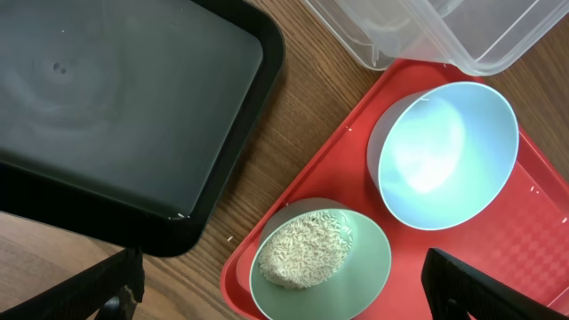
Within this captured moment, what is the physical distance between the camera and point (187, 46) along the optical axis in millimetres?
208

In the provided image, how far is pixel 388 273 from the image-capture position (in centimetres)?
24.4

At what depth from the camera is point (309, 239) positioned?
26.1 centimetres

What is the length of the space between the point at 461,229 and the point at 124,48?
0.352 metres

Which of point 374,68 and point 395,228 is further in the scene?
point 395,228

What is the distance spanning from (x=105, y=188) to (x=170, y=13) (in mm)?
143

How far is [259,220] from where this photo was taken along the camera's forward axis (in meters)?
0.263

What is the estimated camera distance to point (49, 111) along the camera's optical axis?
205 millimetres

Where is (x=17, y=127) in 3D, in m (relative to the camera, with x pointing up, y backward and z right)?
(0.024, -0.205, -0.192)

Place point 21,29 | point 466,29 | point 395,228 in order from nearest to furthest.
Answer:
point 21,29
point 466,29
point 395,228

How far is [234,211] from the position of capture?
0.839 ft

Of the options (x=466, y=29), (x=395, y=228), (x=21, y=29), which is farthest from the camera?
(x=395, y=228)

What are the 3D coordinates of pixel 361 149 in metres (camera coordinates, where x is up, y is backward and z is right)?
(0.010, -0.255, 0.067)

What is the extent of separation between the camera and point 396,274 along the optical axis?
308mm

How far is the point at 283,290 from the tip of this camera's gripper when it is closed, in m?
0.194

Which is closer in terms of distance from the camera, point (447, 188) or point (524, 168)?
point (447, 188)

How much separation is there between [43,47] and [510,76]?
1.246 feet

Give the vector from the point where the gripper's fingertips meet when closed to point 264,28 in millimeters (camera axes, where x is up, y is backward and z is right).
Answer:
(121, -94, -13)

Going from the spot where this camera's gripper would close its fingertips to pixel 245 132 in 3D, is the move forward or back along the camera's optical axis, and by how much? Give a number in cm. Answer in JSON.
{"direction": "forward", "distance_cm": 11.1}

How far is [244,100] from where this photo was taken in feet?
0.736

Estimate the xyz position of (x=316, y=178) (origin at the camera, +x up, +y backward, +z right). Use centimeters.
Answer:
(-1.5, -25.7, 2.7)

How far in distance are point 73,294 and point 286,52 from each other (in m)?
0.201

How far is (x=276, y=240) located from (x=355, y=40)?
0.177m

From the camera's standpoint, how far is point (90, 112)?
0.210m

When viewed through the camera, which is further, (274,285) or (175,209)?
(274,285)

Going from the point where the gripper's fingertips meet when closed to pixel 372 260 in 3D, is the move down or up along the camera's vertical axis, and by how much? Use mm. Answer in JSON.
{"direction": "down", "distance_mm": 55}

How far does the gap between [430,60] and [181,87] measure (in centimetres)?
17.1
